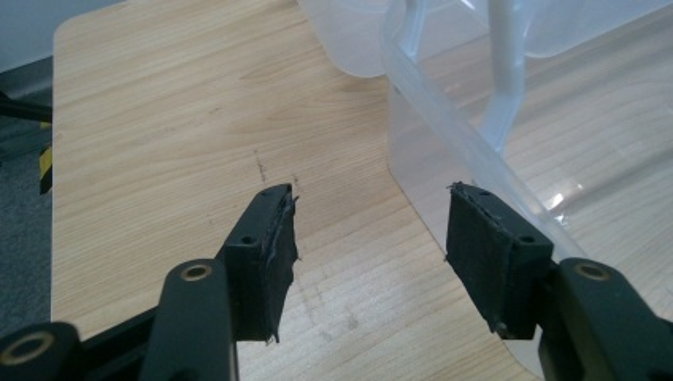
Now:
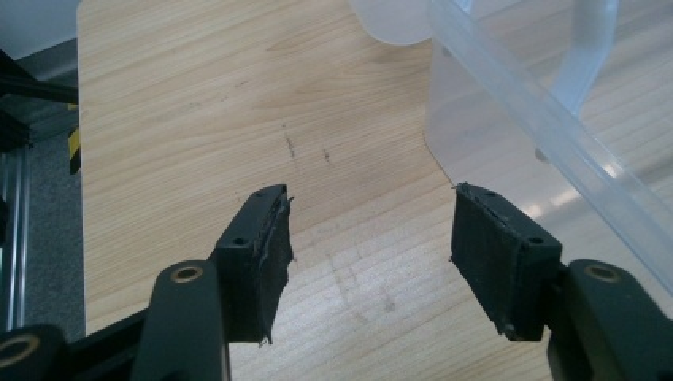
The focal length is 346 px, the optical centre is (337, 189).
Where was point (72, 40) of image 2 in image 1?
[49, 58]
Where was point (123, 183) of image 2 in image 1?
[95, 206]
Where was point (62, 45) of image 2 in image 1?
[38, 62]
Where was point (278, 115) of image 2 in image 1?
[250, 140]
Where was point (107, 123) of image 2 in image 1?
[81, 146]
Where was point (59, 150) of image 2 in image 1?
[29, 169]
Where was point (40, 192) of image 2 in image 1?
[6, 213]
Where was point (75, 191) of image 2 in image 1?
[44, 211]
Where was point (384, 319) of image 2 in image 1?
[348, 336]
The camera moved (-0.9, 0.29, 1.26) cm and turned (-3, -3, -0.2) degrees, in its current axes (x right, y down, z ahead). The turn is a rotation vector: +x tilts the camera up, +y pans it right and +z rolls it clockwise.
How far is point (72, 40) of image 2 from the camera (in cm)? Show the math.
Same point in image 1: (49, 58)
Lens distortion: small
With the camera's turn undone = (49, 58) rotated by (3, 3, 0.2) degrees = (73, 42)
Disparity in y = 42 - 40 = 2 px, too small to triangulate
Estimated depth ≈ 121.4 cm
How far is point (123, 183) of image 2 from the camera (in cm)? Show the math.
Same point in image 1: (95, 206)
Lens distortion: small
With the camera's turn undone = (95, 206) rotated by (3, 3, 0.2) degrees = (121, 187)
Disparity in y = 187 - 183 = 4 px, too small to triangulate
Estimated depth ≈ 24.2 cm
